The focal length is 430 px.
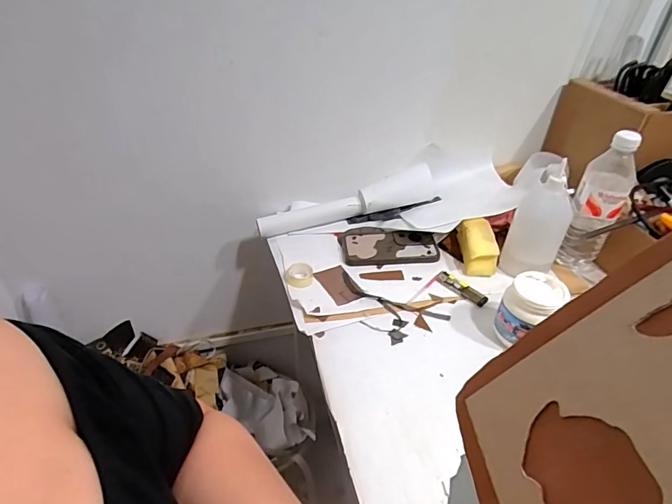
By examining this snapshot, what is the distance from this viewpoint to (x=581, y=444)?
0.620ft

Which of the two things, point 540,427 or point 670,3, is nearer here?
point 540,427

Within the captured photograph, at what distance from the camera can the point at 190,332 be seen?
1.00m

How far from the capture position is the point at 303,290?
692mm

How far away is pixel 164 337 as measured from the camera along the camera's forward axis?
0.98 m

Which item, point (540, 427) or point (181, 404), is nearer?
point (540, 427)

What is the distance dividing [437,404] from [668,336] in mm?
393

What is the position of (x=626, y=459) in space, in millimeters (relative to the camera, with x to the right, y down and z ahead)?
(112, 80, 173)

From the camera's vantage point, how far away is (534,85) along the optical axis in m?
0.88

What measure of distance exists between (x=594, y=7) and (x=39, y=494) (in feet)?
3.26

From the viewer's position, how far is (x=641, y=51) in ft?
2.65

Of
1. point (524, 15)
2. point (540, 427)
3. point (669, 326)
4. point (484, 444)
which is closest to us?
point (669, 326)

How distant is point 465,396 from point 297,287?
46.7 centimetres

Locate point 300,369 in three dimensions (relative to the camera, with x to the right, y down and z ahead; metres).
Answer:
(-0.096, 0.308, 1.122)

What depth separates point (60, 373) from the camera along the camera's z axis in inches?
9.88

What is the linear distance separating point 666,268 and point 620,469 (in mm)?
82

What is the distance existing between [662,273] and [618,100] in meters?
0.69

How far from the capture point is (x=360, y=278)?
2.355 ft

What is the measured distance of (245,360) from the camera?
109.1 cm

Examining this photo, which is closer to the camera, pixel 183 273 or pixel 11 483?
pixel 11 483

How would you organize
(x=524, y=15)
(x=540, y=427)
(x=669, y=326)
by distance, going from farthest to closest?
1. (x=524, y=15)
2. (x=540, y=427)
3. (x=669, y=326)

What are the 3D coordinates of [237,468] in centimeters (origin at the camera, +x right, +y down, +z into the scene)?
(-7.7, 16.8, 33.1)

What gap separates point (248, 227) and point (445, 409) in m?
0.53
